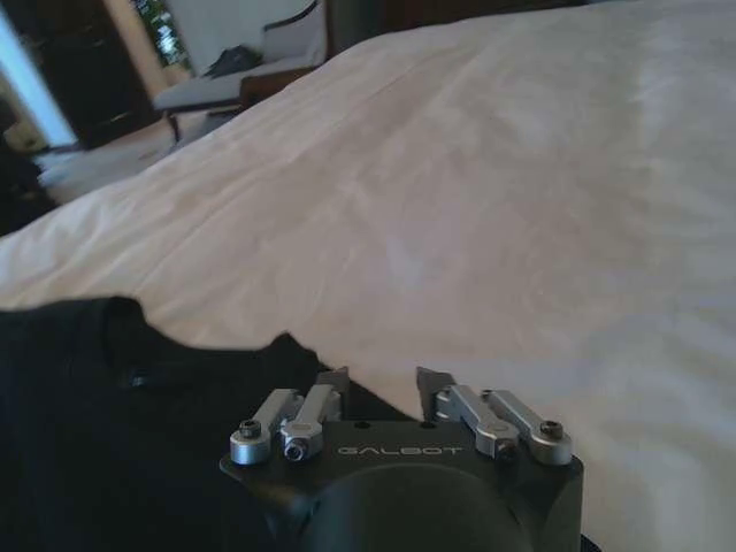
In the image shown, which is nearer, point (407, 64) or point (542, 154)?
point (542, 154)

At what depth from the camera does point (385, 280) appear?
335 millimetres

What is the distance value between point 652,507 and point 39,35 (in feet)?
15.845

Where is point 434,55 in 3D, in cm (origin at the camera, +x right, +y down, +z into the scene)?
(14.1, -44.0, 88.9)

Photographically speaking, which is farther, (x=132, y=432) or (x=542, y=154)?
(x=542, y=154)

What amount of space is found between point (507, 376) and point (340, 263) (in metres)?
0.165

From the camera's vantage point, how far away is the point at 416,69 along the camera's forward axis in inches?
32.12

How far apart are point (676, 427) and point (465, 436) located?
5.10 inches

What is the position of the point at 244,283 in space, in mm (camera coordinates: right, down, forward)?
(-97, 4, 373)

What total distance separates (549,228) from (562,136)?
0.564ft

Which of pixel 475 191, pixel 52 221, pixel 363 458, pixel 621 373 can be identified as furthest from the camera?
pixel 52 221

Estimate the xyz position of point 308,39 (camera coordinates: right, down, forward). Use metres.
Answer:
(-0.386, -1.711, 3.224)

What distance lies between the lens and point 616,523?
174 millimetres

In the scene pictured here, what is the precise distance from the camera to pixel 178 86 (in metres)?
3.304

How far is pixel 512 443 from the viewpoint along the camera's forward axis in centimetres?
12.1

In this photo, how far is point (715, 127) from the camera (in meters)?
0.376

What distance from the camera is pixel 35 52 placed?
3.609 m

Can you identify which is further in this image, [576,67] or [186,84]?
[186,84]

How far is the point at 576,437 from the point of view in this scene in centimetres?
20.8

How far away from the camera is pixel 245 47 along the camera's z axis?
3384 mm

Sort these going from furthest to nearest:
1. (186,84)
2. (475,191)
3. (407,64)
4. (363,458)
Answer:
(186,84) > (407,64) > (475,191) > (363,458)

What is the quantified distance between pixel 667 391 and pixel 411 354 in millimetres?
131

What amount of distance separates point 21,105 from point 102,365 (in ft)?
15.606
